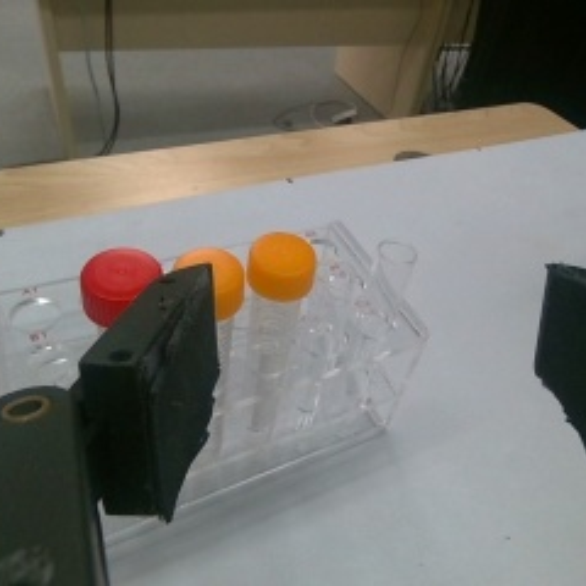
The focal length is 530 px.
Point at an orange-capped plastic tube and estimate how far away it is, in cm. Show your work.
Position in the image: (284, 260)
Endpoints: (276, 301), (286, 233)
Size in pixels = sqrt((286 - 276)^2 + (301 - 233)^2) = 69 px
Actual size: about 2.1 cm
Depth = focal length * actual size / size in pixels = 530 * 2.1 / 69 = 16.1 cm
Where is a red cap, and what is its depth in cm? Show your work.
Position in the image: (120, 272)
Endpoints: (84, 307), (141, 250)
Size in pixels = sqrt((141 - 84)^2 + (307 - 250)^2) = 81 px
Actual size: about 2.1 cm
Depth = focal length * actual size / size in pixels = 530 * 2.1 / 81 = 13.7 cm
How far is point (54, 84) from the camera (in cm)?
139.5
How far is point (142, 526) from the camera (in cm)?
21.4
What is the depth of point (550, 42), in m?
1.26
